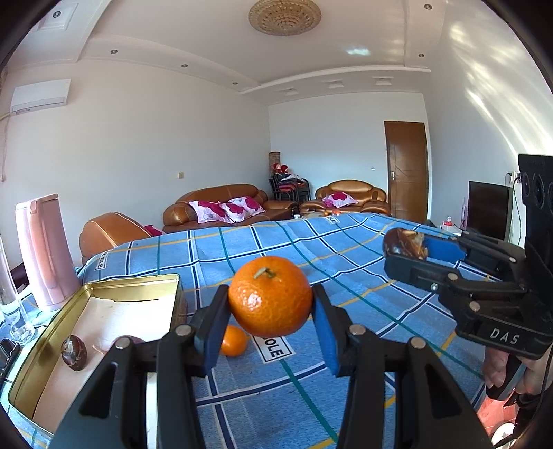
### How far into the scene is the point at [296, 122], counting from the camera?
approximately 13.8 ft

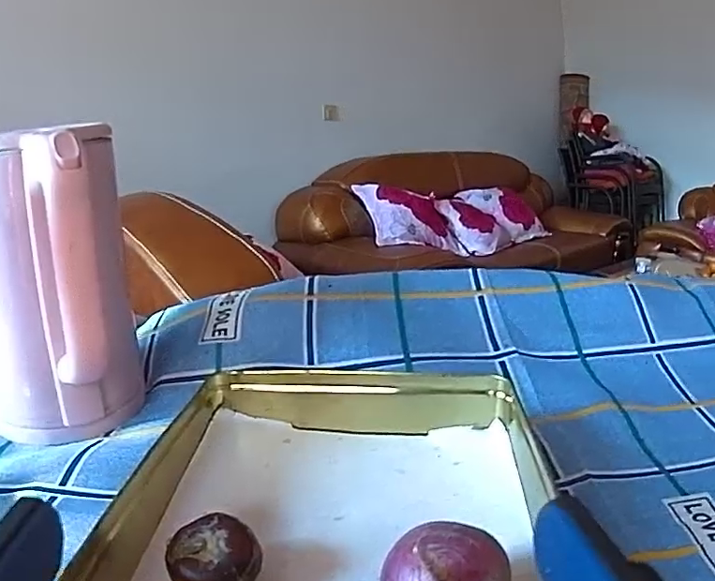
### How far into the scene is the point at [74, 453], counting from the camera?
approximately 1.1 ft

